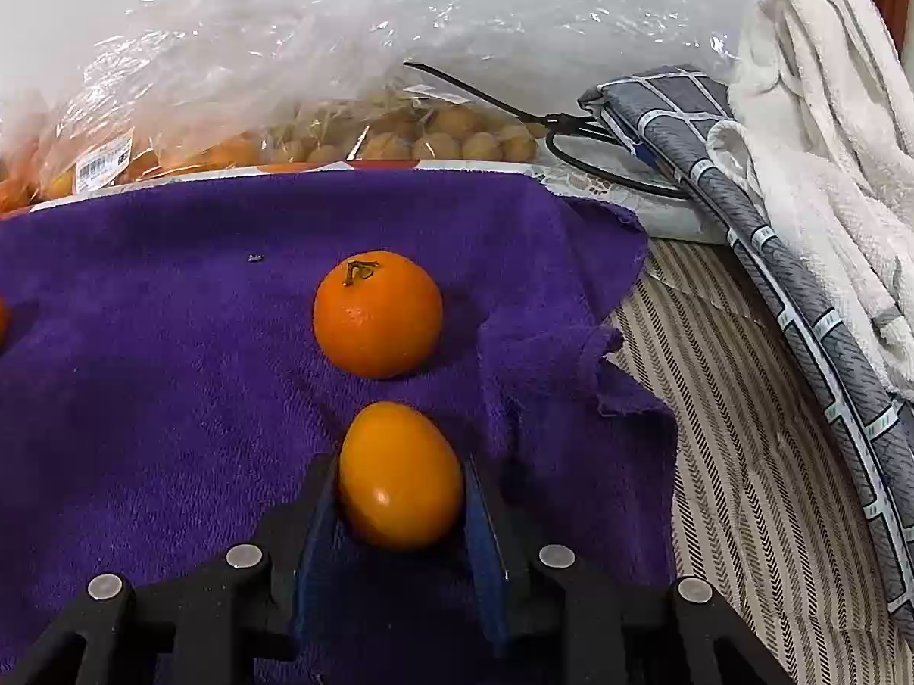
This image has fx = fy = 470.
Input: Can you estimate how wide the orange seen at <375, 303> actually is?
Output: 4.0 centimetres.
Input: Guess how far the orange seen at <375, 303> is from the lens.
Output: 13.7 centimetres.
